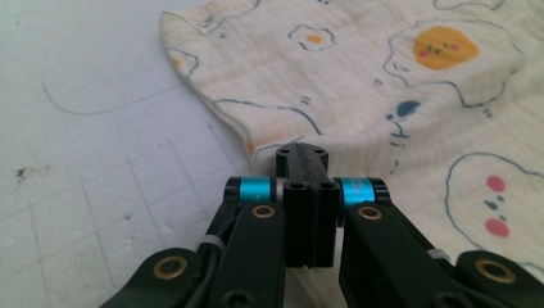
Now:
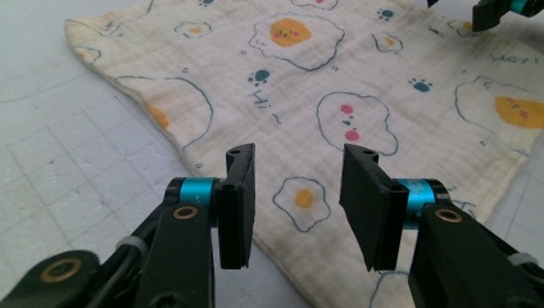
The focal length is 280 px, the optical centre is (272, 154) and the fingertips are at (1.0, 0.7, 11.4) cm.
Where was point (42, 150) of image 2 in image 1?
[119, 196]
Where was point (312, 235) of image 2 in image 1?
out of view
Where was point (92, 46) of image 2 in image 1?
[188, 50]
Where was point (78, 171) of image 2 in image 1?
[158, 239]
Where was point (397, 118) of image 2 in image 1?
out of view
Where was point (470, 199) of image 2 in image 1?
out of view
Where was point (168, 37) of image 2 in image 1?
[281, 47]
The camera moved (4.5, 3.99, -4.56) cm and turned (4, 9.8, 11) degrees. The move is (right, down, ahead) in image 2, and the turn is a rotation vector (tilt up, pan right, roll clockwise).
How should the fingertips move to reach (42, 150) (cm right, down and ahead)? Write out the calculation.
Same point in image 1: (119, 196)
Lens distortion: small
With the camera's turn undone = (119, 196) rotated by (-4, -9.8, -11) degrees = (61, 260)
Parallax in y = 260 − 150 = 110 px
Pixels from centre = 260 − 154 = 106 px
Depth = (focal length × move down − pixels from centre × move ahead) ÷ parallax = (280 × 3.99 − 106 × (-4.56)) ÷ 110 = (1117.2 − (-483.36)) ÷ 110 = 1600.56 ÷ 110 = 14.6 cm
Right of the camera = (x − centre x) × depth ÷ focal length = (42 − 272) × 14.6 ÷ 280 = -12.0 cm
Down from the camera = (y − centre y) × depth ÷ focal length = (150 − 154) × 14.6 ÷ 280 = -0.2 cm
From the fingertips = (right, down, depth) − fingertips = (-12.0, -0.2, 14.6) − (1.0, 0.7, 11.4) = (-13.0, -0.9, 3.2) cm
Would the fingertips close on that exact spot? no
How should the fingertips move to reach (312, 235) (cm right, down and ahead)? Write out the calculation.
Same point in image 1: out of view, so can't triangulate
Depth ≈ 13.0 cm
Right of the camera = (x − centre x) × depth ÷ focal length = (312 − 272) × 13.0 ÷ 280 = 1.9 cm
Down from the camera = (y − centre y) × depth ÷ focal length = (235 − 154) × 13.0 ÷ 280 = 3.8 cm
From the fingertips = (right, down, depth) − fingertips = (1.9, 3.8, 13.0) − (1.0, 0.7, 11.4) = (0.9, 3.1, 1.6) cm
Would the fingertips close on that exact spot? no
